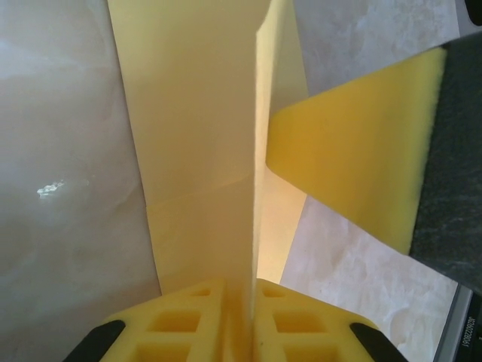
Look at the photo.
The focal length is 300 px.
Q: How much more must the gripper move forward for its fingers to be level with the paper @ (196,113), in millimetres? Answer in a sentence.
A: In the pointing direction, the distance still to close between the jaws and the paper @ (196,113) is 20 mm.
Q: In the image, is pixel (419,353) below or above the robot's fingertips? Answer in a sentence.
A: Pixel (419,353) appears below the robot's fingertips in the image.
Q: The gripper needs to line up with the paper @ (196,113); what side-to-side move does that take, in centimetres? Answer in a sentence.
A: The off-center distance of the paper @ (196,113) from the gripper centerline is 1.3 cm to the left.
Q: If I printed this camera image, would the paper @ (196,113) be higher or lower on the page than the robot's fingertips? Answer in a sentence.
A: In the camera image, the paper @ (196,113) appears higher than the robot's fingertips.
